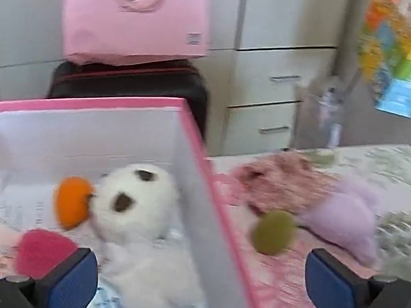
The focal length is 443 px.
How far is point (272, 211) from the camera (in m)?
0.442
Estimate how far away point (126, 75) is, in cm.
95.9
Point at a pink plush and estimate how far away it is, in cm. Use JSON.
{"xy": [41, 250], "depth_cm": 34.2}
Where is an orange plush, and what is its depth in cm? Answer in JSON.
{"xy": [69, 201], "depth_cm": 40.5}
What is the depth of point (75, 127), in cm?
42.3
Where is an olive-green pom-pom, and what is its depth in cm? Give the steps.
Position in the image: (273, 233)
Edge pixels: (260, 253), (287, 211)
Apparent size = √((287 - 260)² + (253 - 211)²) = 50 px
Actual size ≈ 4.9 cm
Depth = focal length × actual size / apparent size = 443 × 4.9 / 50 = 43.4 cm
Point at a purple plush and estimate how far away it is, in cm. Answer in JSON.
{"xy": [348, 215], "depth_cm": 43.5}
